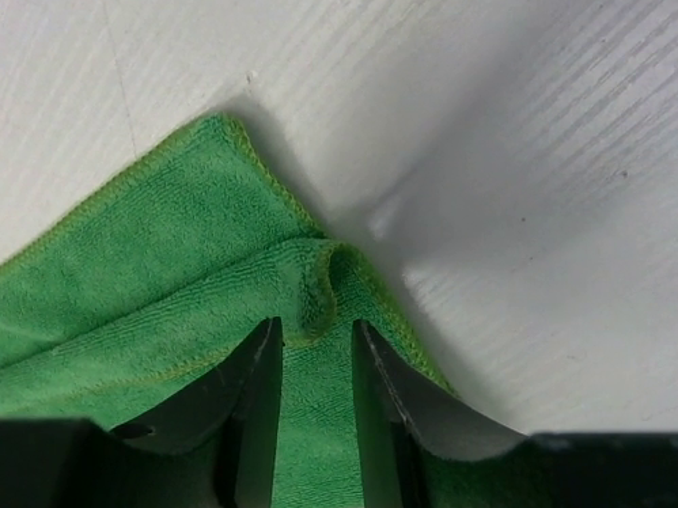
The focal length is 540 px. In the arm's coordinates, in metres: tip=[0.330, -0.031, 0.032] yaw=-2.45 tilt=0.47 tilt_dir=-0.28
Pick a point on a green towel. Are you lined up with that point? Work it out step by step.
Green towel: pixel (325, 295)
Where the gripper would land: (327, 308)
Offset right in the image ~ -0.001 m
Offset up in the image ~ 0.005 m
Image right, in the arm's axes = (cos(yaw), sin(yaw)) = (cos(-2.45), sin(-2.45)) = (-0.770, -0.638)
Image up, in the arm's axes = (-sin(yaw), cos(yaw)) = (0.638, -0.770)
Move = offset right * image right + offset up * image up = -0.001 * (-0.770, -0.638) + 0.005 * (0.638, -0.770) = (0.004, -0.003) m
Goal = tip + move = (0.330, -0.031) + (0.004, -0.003) = (0.334, -0.034) m
Length of the move = sqrt(0.004**2 + (-0.003)**2) = 0.005 m
Lined up (within 0.02 m)? 0.005 < 0.02, so yes
